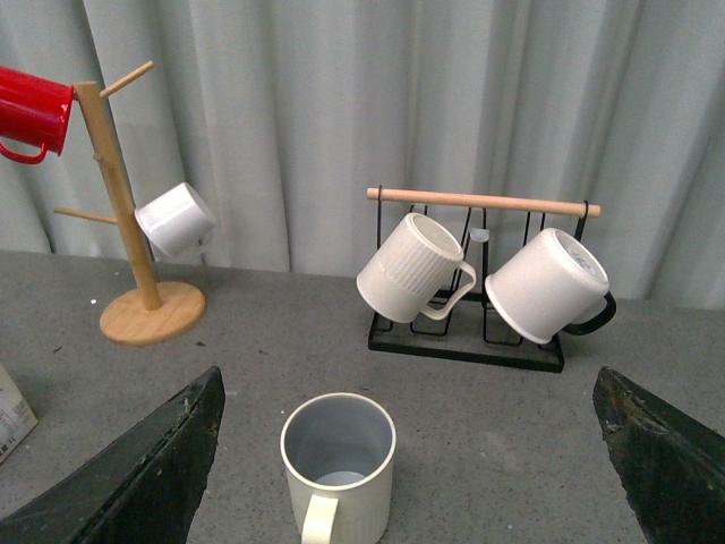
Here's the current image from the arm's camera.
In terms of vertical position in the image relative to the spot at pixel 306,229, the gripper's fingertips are further down.
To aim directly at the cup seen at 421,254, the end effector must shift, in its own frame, down.
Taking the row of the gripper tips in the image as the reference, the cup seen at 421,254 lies above it.
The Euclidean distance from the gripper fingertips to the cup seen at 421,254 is 14.0 in.
